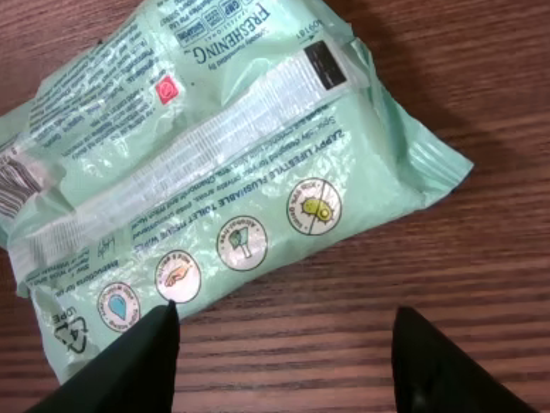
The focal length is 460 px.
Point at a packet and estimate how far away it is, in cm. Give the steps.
Location: (214, 146)
Edge pixels: (113, 35), (264, 271)
Apparent size = √((264 − 113)² + (271 − 35)²) = 280 px
Actual size ≈ 6.7 cm
Distance = focal length × actual size ÷ apparent size = 460 × 6.7 ÷ 280 = 11.0 cm
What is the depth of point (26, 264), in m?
0.13
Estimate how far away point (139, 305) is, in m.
0.11
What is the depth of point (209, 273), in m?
0.11
